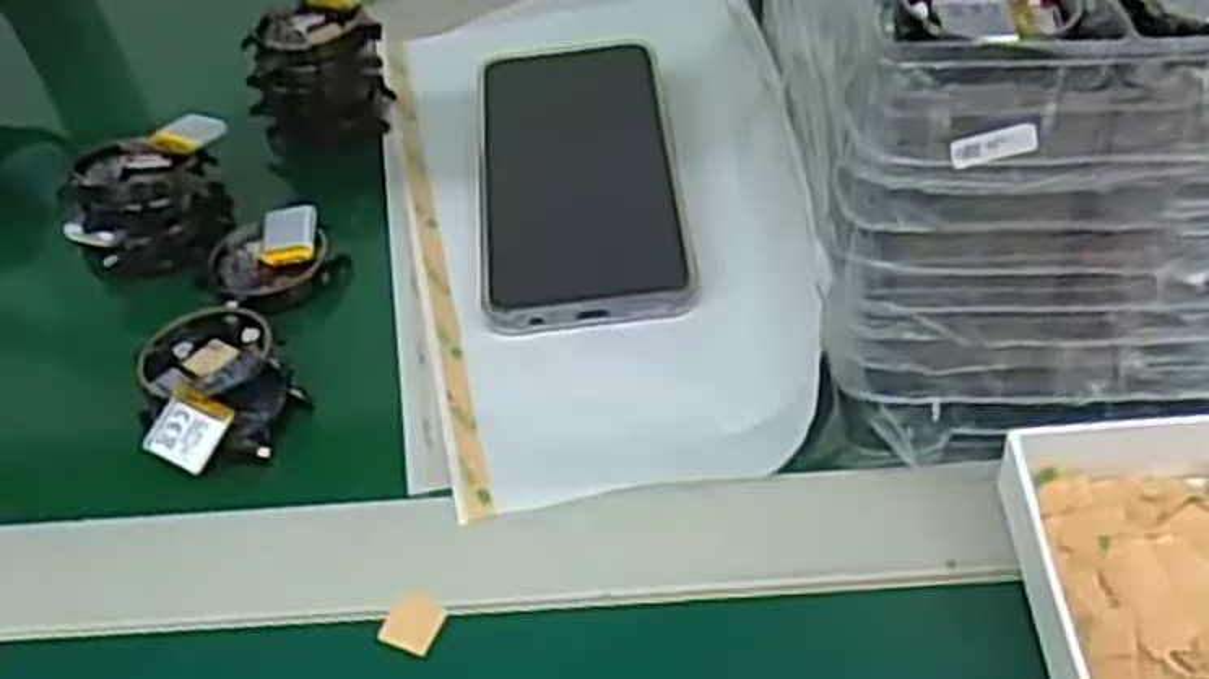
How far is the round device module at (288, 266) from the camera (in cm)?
46.6
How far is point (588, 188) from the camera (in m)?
0.482
